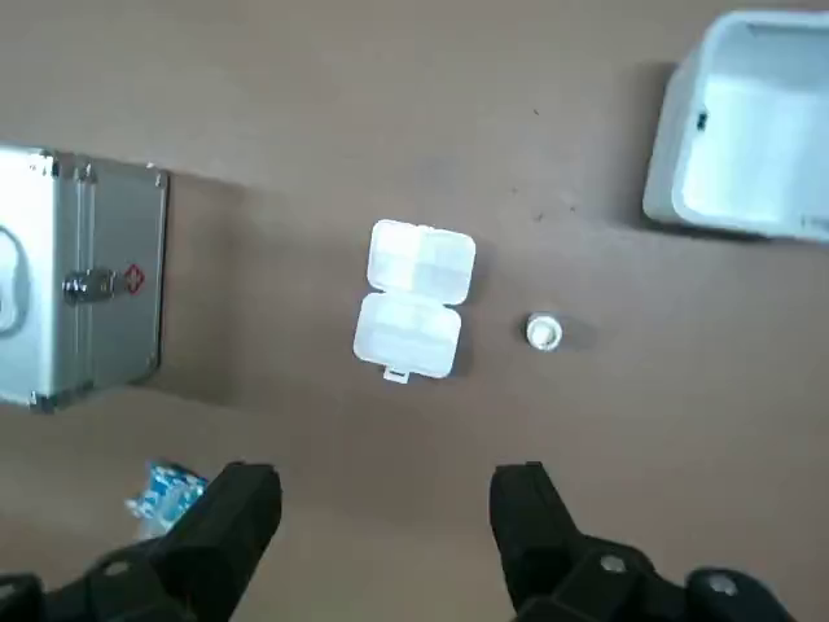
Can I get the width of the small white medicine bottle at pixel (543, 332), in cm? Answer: Roughly 4 centimeters.
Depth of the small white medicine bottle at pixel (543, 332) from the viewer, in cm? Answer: Roughly 49 centimeters.
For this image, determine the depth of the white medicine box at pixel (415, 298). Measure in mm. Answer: Roughly 535 millimeters.
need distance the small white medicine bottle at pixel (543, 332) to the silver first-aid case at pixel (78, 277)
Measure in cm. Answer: Roughly 45 centimeters.
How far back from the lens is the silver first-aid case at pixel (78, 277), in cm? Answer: Roughly 47 centimeters.
